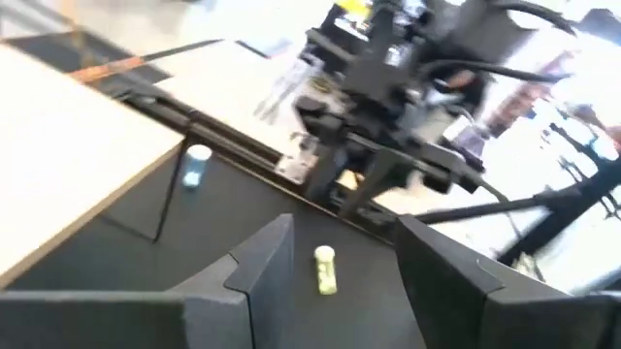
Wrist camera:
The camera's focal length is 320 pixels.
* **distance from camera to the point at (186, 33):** 318.6 centimetres.
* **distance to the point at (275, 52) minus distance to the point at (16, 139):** 370.3 centimetres.
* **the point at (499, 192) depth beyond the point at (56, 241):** 64.8 centimetres.
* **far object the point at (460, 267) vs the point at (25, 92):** The point at (25, 92).
